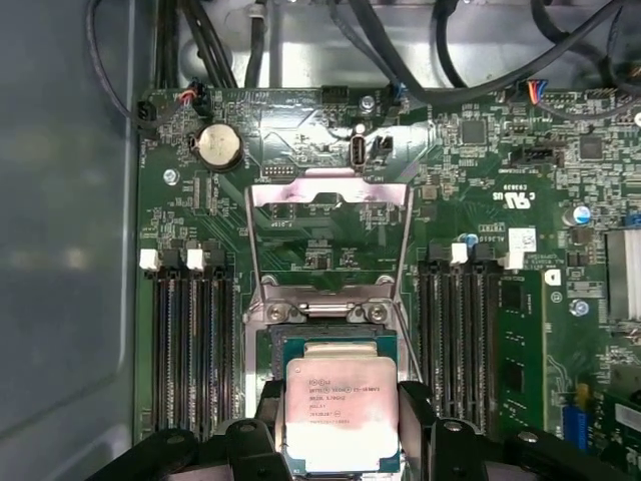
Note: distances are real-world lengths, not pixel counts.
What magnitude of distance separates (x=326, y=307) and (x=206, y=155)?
90 millimetres

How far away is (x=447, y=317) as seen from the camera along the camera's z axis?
0.608 ft

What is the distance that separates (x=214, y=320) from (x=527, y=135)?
6.89 inches

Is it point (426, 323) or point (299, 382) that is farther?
point (426, 323)

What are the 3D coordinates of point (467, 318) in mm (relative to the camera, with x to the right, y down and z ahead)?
(69, 34, 185)

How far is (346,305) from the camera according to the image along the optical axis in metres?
0.18

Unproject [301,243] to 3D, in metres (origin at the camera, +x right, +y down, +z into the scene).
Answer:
(-0.008, -0.001, 0.190)

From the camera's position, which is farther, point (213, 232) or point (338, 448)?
point (213, 232)

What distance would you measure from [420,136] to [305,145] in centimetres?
5.6

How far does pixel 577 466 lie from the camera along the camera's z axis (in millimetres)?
94

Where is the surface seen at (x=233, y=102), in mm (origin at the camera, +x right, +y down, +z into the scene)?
(-41, -69, 194)

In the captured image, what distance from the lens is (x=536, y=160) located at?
0.616 ft

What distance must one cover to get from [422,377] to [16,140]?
179 mm

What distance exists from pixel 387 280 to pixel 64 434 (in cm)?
14.1

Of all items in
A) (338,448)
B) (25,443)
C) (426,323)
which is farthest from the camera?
(426,323)

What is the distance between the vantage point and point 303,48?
209 mm

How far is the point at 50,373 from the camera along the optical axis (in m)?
0.13

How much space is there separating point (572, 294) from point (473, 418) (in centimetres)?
7.6

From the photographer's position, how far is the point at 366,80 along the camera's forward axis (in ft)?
0.68

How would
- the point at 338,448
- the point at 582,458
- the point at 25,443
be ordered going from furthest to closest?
the point at 338,448 > the point at 25,443 > the point at 582,458

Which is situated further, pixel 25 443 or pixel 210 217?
pixel 210 217

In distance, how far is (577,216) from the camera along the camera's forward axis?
0.599ft

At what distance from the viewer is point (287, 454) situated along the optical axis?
6.00 inches
